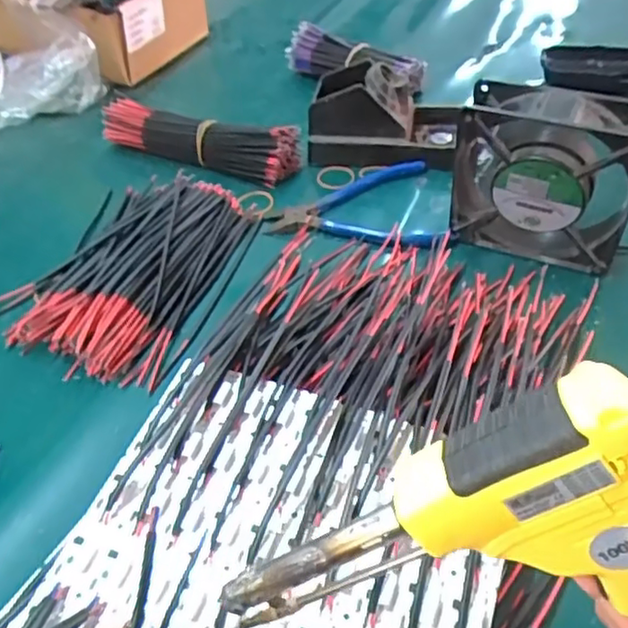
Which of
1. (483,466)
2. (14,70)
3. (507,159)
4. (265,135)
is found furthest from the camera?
(14,70)

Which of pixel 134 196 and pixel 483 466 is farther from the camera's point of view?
pixel 134 196

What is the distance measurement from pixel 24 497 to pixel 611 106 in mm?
431

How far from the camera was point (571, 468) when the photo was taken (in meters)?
0.183

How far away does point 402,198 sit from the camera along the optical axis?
545mm

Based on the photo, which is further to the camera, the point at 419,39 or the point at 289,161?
the point at 419,39

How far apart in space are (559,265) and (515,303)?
0.170 ft

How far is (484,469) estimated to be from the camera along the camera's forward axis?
0.191 metres

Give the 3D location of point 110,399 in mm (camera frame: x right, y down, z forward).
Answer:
(-134, 56, 418)

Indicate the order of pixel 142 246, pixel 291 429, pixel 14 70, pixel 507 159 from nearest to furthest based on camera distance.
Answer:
pixel 291 429, pixel 507 159, pixel 142 246, pixel 14 70

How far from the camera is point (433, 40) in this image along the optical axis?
32.04 inches

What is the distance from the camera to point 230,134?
572 millimetres

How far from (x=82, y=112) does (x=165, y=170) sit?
6.42 inches

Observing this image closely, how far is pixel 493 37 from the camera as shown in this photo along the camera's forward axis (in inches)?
30.93

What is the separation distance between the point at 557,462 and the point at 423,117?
19.12 inches

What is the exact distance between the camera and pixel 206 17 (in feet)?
2.665

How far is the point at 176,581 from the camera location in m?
0.291

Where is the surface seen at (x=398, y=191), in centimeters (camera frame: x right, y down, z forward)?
(7.4, -10.7, 55.4)

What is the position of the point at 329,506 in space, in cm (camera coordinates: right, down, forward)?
(0.8, 9.3, 30.6)

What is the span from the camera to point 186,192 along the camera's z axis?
20.99 inches

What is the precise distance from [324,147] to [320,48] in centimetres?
16.4

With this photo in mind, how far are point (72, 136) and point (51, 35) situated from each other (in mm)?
110

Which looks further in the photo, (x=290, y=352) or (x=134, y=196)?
(x=134, y=196)
